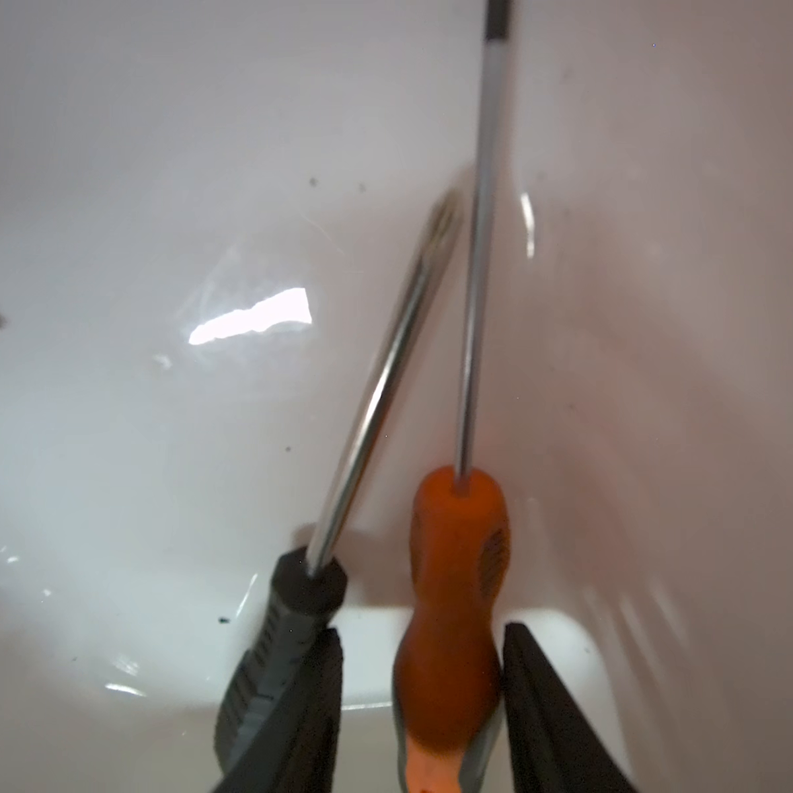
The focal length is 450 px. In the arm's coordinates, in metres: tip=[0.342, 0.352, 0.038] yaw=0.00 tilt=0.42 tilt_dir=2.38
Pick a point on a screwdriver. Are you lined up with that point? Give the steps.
Screwdriver: at (445, 681)
Going straight down, the gripper lands at: (436, 649)
Error right in the image ~ 0.005 m
Error up in the image ~ 0.002 m
Image right, in the arm's axes = (cos(yaw), sin(yaw)) = (cos(0.00), sin(0.00)) = (1.000, 0.000)
Image up, in the arm's axes = (-sin(yaw), cos(yaw)) = (0.000, 1.000)
Move = error right * image right + error up * image up = 0.005 * (1.000, 0.000) + 0.002 * (0.000, 1.000) = (0.005, 0.002) m
Target = tip + move = (0.342, 0.352) + (0.005, 0.002) = (0.347, 0.354) m
Distance to move = sqrt(0.005**2 + 0.002**2) = 0.005 m
Lined up (within 0.02 m)? 0.005 < 0.02, so yes
